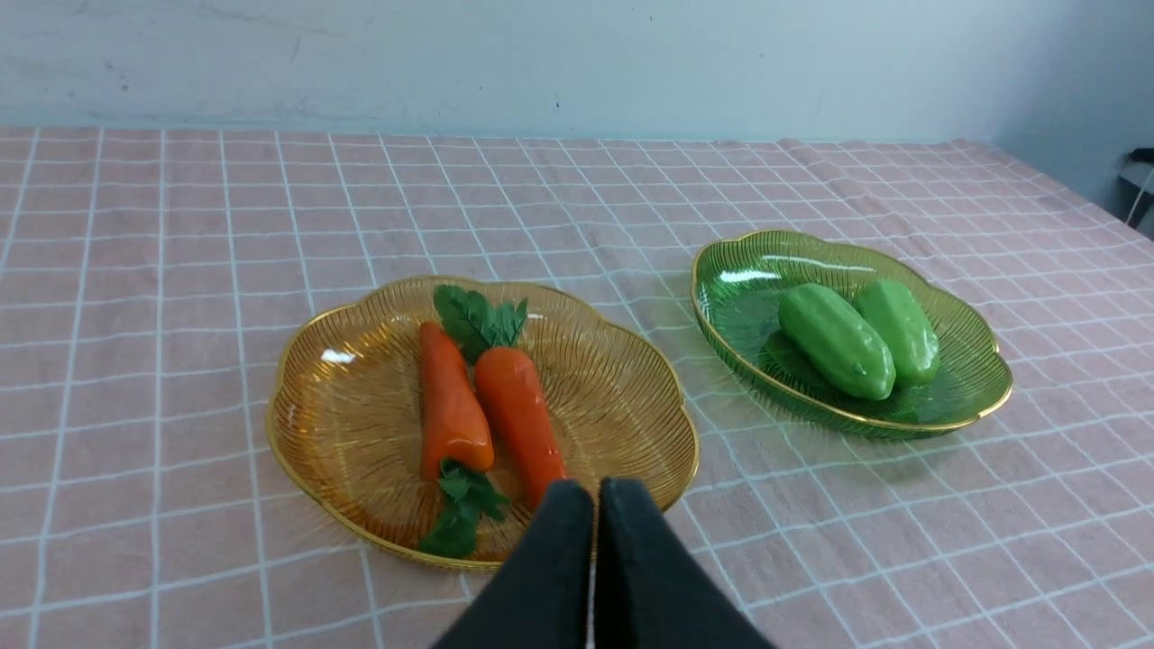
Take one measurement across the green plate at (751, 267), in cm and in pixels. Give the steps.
Physical span ≈ 24.2 cm
Edge pixels: (692, 274), (1006, 400)
Span in pixels = √((1006 - 692)² + (400 - 274)²) = 338 px
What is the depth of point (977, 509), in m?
0.554
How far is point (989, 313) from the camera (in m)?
0.780
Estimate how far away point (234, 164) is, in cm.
70.2
